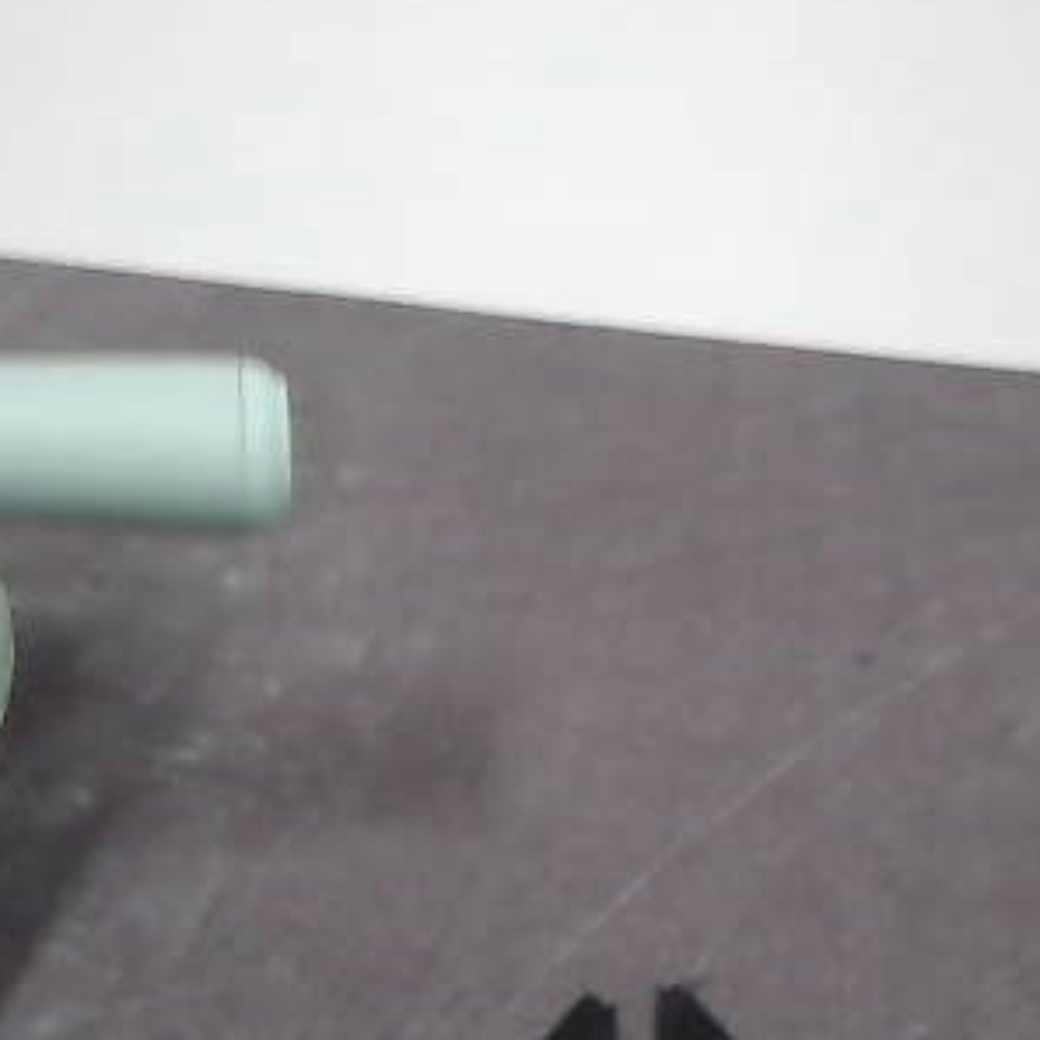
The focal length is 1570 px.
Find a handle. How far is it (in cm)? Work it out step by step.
Position in the image: (152, 439)
Endpoints: (45, 358), (45, 512)
Apparent size = 512 - 358 = 154 px
Real size ≈ 2.7 cm
Distance from the camera = focal length · real size / apparent size = 1570 · 2.7 / 154 = 27.5 cm
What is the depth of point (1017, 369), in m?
0.736
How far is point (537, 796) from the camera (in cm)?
39.5
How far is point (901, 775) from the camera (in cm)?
42.2
